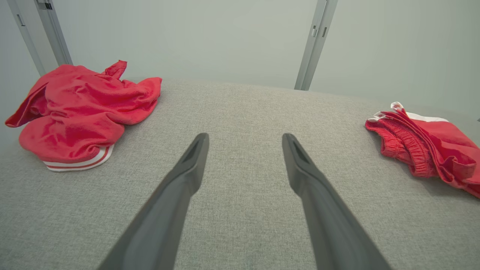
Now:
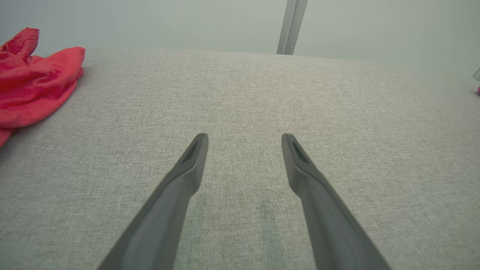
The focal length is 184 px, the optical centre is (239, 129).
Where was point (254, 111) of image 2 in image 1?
[275, 129]
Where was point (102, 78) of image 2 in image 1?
[172, 99]
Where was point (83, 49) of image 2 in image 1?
[161, 79]
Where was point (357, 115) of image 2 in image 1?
[350, 137]
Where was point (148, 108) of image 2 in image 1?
[205, 121]
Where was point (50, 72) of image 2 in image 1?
[145, 93]
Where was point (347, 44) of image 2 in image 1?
[358, 82]
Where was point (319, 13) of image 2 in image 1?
[332, 57]
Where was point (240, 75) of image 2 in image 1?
[266, 104]
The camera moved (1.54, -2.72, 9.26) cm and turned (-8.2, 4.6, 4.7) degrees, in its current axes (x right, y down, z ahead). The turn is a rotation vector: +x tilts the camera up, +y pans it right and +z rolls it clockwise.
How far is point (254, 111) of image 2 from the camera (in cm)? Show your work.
Same point in image 1: (275, 129)
Lens distortion: small
Corrected for the turn = (275, 129) rotated by (8.2, -4.6, -4.7) degrees = (259, 100)
Disparity in y = 100 - 111 = -11 px
Pixels from centre = 100 - 129 = -29 px
Depth = (focal length × move down - pixels from centre × move ahead) / disparity = (184 × (-2.72) - (-29) × 9.26) / (-11) = (-500.48 - (-268.54)) / (-11) = -231.94 / (-11) = 21.1 cm
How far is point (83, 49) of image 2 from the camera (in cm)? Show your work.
Same point in image 1: (161, 79)
Lens distortion: too large to triangulate
Depth by eye ≈ 22.8 cm
